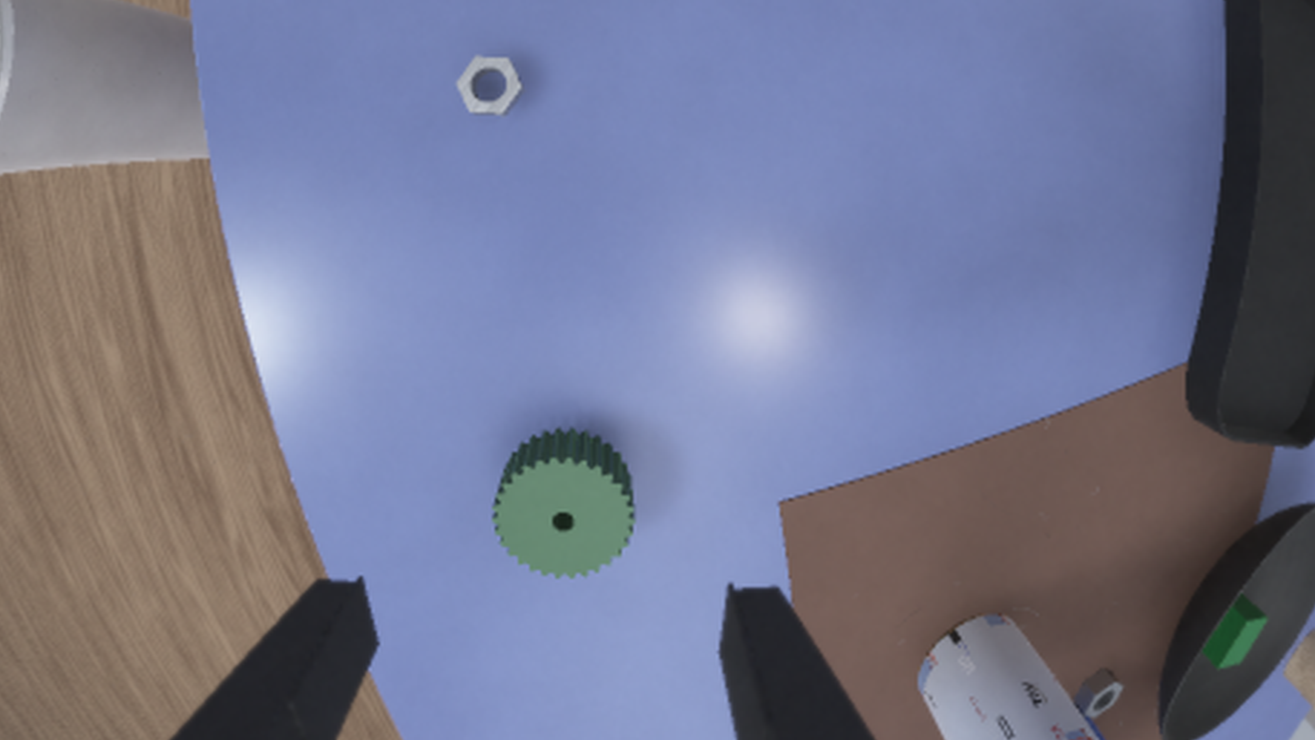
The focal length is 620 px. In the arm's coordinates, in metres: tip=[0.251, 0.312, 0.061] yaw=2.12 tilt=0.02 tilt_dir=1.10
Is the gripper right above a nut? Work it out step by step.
Nut: pixel (479, 73)
Spot straight below the gripper: (571, 386)
Offset right in the image ≈ -0.024 m
Offset up in the image ≈ 0.095 m
Image right, in the arm's axes = (cos(yaw), sin(yaw)) = (cos(2.12), sin(2.12)) = (-0.522, 0.853)
Image up, in the arm's axes = (-sin(yaw), cos(yaw)) = (-0.853, -0.522)
Move = offset right × image right + offset up × image up = -0.024 × (-0.522, 0.853) + 0.095 × (-0.853, -0.522) = (-0.069, -0.070) m
New position = tip + move = (0.251, 0.312) + (-0.069, -0.070) = (0.182, 0.242) m
Distance to move = √((-0.069)² + (-0.070)²) = 0.098 m
Lined up (within 0.02 m)? 0.098 ≥ 0.02, so no
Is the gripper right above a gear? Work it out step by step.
Gear: pixel (565, 490)
Spot straight below the gripper: (571, 386)
Offset right in the image ≈ -0.002 m
Offset up in the image ≈ -0.025 m
Image right, in the arm's axes = (cos(yaw), sin(yaw)) = (cos(2.12), sin(2.12)) = (-0.522, 0.853)
Image up, in the arm's axes = (-sin(yaw), cos(yaw)) = (-0.853, -0.522)
Move = offset right × image right + offset up × image up = -0.002 × (-0.522, 0.853) + (-0.025) × (-0.853, -0.522) = (0.022, 0.011) m
New position = tip + move = (0.251, 0.312) + (0.022, 0.011) = (0.273, 0.323) m
Distance to move = √(0.022² + 0.011²) = 0.025 m
Lined up (within 0.02 m)? 0.025 ≥ 0.02, so no
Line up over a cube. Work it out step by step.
Cube: pixel (1232, 634)
Spot straight below the gripper: (571, 386)
Offset right in the image ≈ 0.377 m
Offset up in the image ≈ -0.141 m
Image right, in the arm's axes = (cos(yaw), sin(yaw)) = (cos(2.12), sin(2.12)) = (-0.522, 0.853)
Image up, in the arm's axes = (-sin(yaw), cos(yaw)) = (-0.853, -0.522)
Move = offset right × image right + offset up × image up = 0.377 × (-0.522, 0.853) + (-0.141) × (-0.853, -0.522) = (-0.077, 0.395) m
New position = tip + move = (0.251, 0.312) + (-0.077, 0.395) = (0.174, 0.707) m
Distance to move = √((-0.077)² + 0.395²) = 0.402 m
Lined up already (within 0.02 m)? 0.402 ≥ 0.02, so no
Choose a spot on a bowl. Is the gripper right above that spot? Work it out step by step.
Bowl: pixel (1224, 594)
Spot straight below the gripper: (571, 386)
Offset right in the image ≈ 0.326 m
Offset up in the image ≈ -0.098 m
Image right, in the arm's axes = (cos(yaw), sin(yaw)) = (cos(2.12), sin(2.12)) = (-0.522, 0.853)
Image up, in the arm's axes = (-sin(yaw), cos(yaw)) = (-0.853, -0.522)
Move = offset right × image right + offset up × image up = 0.326 × (-0.522, 0.853) + (-0.098) × (-0.853, -0.522) = (-0.087, 0.329) m
New position = tip + move = (0.251, 0.312) + (-0.087, 0.329) = (0.164, 0.641) m
Distance to move = √((-0.087)² + 0.329²) = 0.340 m
Lined up (within 0.02 m)? 0.340 ≥ 0.02, so no
